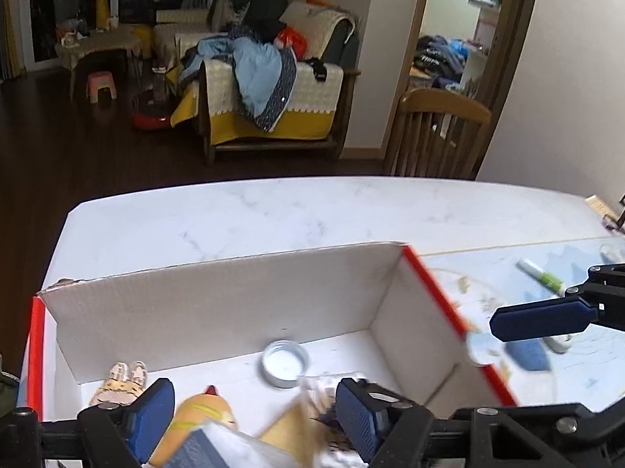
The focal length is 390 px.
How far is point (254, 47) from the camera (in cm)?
156.6
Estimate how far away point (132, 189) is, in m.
1.78
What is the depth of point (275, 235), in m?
0.46
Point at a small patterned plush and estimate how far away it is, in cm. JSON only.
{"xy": [121, 380], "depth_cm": 27.9}
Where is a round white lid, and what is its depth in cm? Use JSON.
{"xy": [284, 361], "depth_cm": 33.8}
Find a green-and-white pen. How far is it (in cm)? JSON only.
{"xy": [540, 273], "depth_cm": 45.6}
